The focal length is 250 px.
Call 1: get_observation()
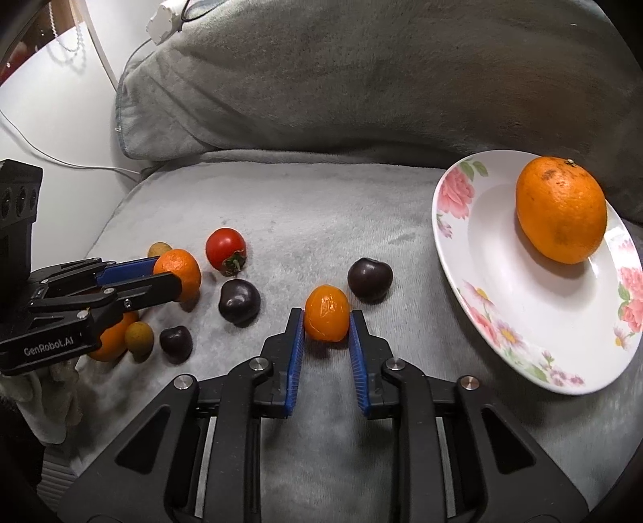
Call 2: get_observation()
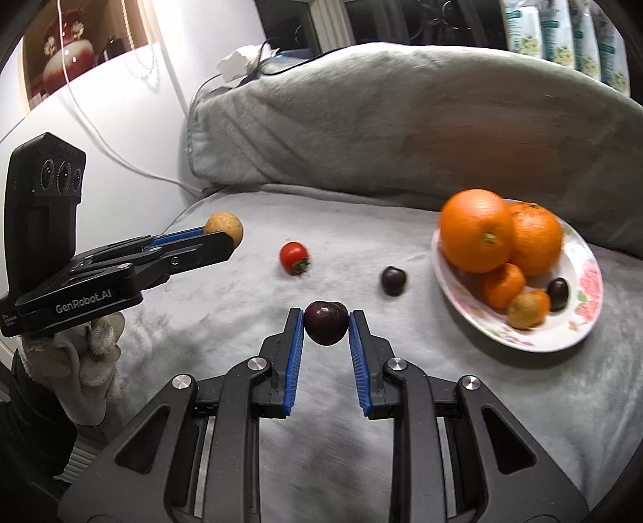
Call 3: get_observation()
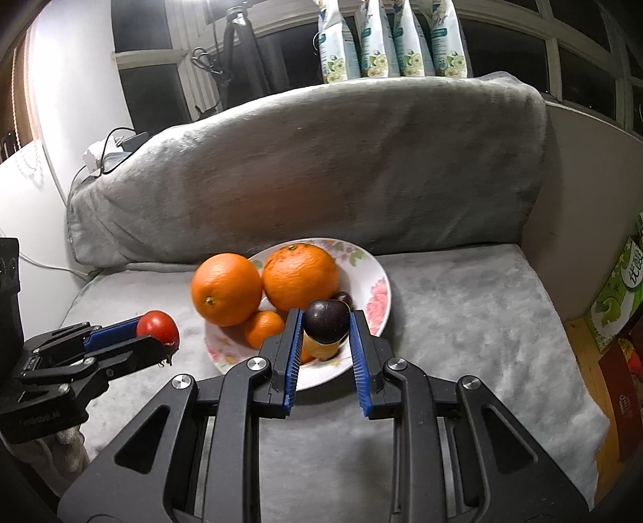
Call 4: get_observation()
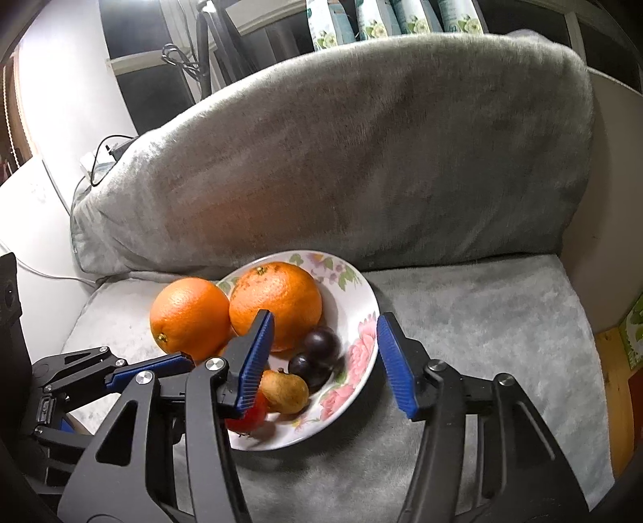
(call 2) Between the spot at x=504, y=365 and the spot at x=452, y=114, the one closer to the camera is the spot at x=504, y=365.
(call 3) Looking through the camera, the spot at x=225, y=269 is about 18.8 centimeters away.
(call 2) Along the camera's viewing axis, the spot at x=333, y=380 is 16.5 centimeters out.
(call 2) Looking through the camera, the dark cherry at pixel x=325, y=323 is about 11.6 centimeters away.
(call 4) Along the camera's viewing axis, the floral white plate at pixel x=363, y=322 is 16.4 centimeters out.
